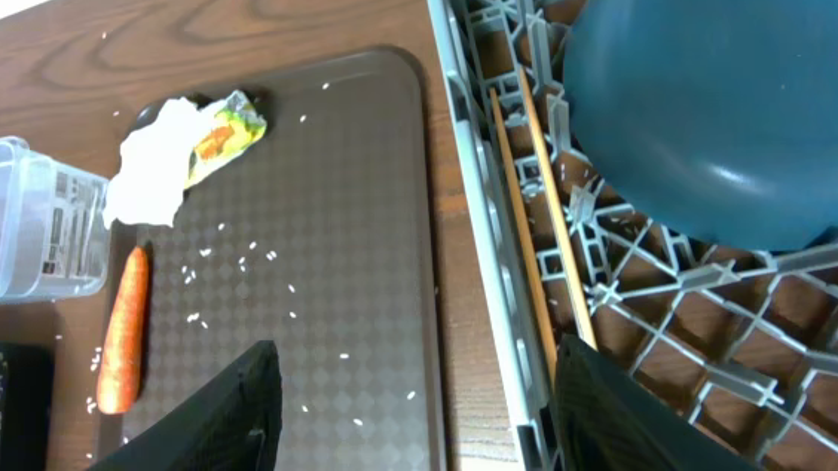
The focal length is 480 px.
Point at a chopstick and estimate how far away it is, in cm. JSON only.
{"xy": [575, 287], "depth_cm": 30.5}
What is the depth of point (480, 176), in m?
0.261
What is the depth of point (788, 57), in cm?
22.1
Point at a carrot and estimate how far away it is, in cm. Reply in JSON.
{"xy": [119, 376], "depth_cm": 38.9}
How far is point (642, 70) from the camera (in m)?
0.237
